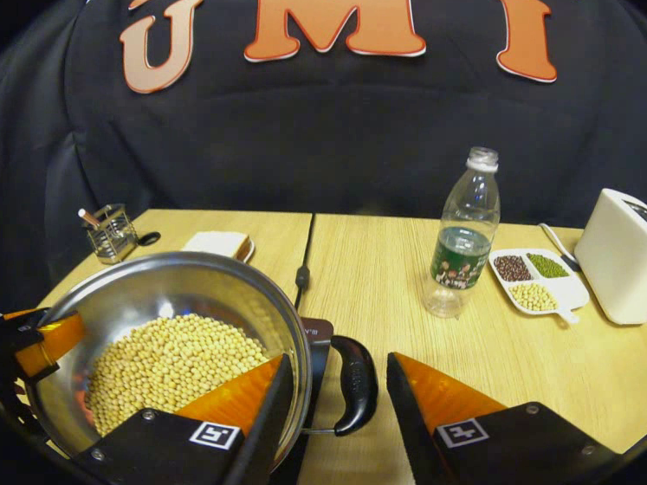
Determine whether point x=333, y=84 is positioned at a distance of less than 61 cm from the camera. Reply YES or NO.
YES
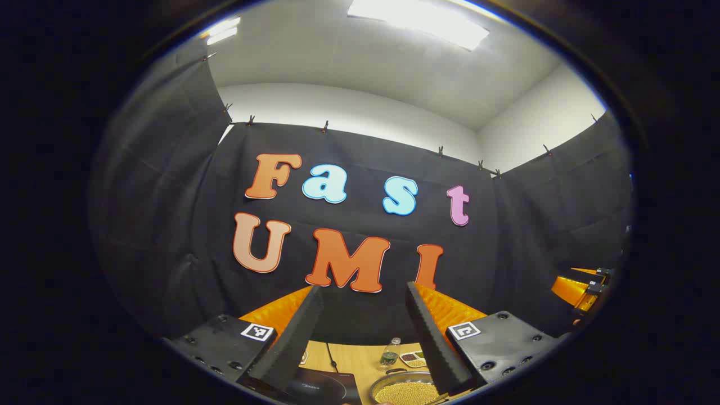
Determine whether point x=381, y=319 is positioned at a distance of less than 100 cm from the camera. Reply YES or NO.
YES
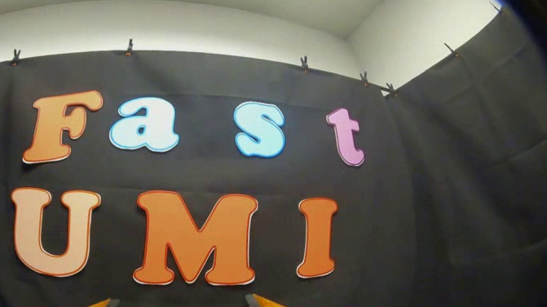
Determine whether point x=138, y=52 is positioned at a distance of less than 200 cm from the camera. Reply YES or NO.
YES
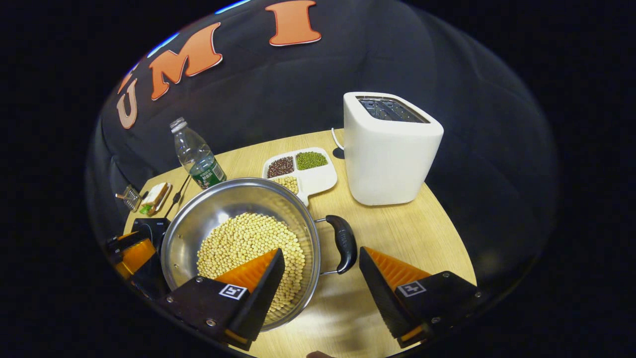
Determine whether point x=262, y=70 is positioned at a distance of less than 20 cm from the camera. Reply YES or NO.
NO
